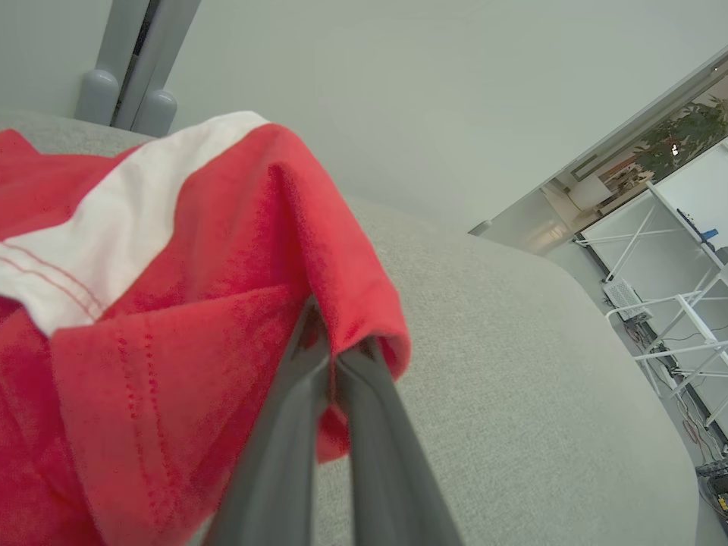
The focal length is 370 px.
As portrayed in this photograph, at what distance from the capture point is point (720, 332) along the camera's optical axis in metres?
2.550

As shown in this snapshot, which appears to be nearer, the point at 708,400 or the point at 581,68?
the point at 581,68

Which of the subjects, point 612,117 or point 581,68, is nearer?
point 581,68

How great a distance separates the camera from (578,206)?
4.276 m

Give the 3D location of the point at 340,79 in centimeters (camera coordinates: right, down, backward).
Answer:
(-3.4, -28.1, -53.6)

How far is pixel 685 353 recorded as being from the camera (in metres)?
2.672

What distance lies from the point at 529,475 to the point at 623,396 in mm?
347

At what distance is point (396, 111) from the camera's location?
63.4cm

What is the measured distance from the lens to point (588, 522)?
298mm

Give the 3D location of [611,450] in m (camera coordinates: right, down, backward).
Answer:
(0.250, 0.181, -0.402)

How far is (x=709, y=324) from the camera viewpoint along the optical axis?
2.608 meters

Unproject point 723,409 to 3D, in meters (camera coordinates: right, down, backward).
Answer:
(2.361, 0.897, -2.624)

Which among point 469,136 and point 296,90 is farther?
point 469,136

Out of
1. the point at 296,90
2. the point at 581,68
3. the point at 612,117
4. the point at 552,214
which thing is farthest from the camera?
the point at 552,214

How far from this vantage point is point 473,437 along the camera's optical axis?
0.257 m

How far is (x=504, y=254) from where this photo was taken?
0.555 meters

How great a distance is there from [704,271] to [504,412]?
3321 mm

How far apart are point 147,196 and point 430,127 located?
65.5cm

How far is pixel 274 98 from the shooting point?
0.522 m

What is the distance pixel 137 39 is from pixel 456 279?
0.448 m

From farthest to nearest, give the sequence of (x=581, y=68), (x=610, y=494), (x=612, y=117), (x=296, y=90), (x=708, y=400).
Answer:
(x=708, y=400) > (x=612, y=117) > (x=581, y=68) > (x=296, y=90) > (x=610, y=494)

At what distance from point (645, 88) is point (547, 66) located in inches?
13.33

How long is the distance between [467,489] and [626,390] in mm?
452
